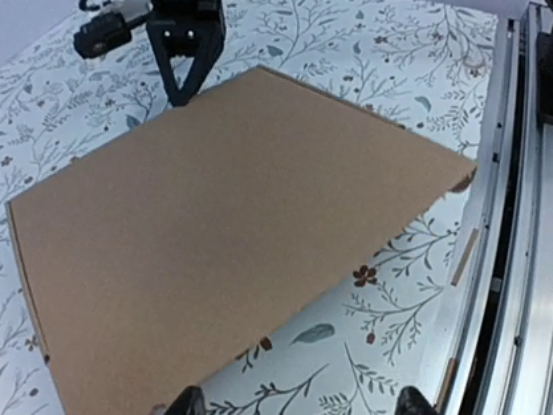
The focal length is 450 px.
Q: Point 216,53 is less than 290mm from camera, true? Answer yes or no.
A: no
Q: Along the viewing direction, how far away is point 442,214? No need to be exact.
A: approx. 35cm
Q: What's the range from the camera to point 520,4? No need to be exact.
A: approx. 59cm
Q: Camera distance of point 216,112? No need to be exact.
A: approx. 37cm
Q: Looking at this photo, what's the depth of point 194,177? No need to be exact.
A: approx. 32cm
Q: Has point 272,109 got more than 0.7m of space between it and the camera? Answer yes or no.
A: no
